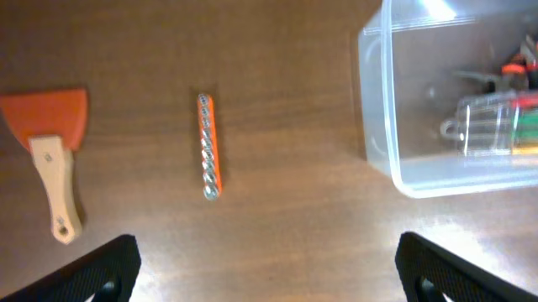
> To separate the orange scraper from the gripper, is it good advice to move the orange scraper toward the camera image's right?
no
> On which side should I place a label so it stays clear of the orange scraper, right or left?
right
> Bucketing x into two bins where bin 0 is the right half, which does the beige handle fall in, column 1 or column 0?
column 1
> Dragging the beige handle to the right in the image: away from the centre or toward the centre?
toward the centre
